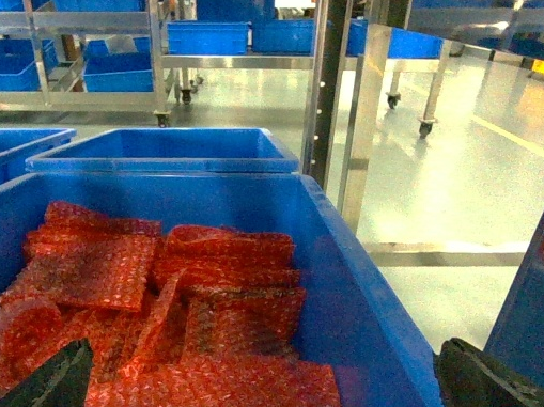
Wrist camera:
- red bubble-wrap bags (x, y): (195, 343)
